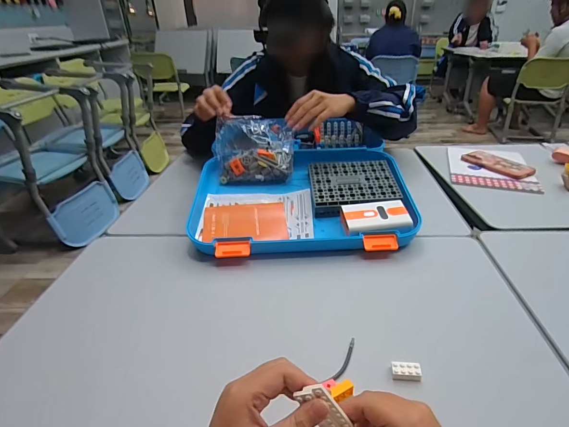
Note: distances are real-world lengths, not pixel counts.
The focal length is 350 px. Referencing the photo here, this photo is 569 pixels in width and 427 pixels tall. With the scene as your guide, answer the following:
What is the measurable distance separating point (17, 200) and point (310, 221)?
201.3 cm

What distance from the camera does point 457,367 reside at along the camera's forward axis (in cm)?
45.6

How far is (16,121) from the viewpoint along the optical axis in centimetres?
129.5

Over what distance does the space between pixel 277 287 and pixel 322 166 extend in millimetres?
289

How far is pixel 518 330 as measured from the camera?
1.394 feet

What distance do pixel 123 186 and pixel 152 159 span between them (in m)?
0.389

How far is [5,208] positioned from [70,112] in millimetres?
616

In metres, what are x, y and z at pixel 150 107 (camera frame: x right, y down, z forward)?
(-0.840, -0.669, 2.271)

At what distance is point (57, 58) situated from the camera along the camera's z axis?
2.271m

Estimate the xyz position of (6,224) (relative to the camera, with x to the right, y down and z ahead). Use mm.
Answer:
(-1446, 57, 1936)

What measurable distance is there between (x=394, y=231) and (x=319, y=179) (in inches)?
7.60

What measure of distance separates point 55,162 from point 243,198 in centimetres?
135.7

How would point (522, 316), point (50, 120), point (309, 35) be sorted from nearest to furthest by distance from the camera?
point (522, 316) < point (309, 35) < point (50, 120)

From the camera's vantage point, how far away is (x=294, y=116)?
70.9cm

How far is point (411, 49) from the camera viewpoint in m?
2.319

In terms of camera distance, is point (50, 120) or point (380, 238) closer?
point (380, 238)

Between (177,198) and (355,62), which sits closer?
(177,198)

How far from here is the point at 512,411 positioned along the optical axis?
396 millimetres

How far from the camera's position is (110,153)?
2467mm

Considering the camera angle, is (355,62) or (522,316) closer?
(522,316)

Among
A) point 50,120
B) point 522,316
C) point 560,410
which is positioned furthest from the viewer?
point 50,120

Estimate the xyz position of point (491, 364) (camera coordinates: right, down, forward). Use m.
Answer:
(0.264, 0.191, 0.427)

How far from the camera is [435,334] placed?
485 mm
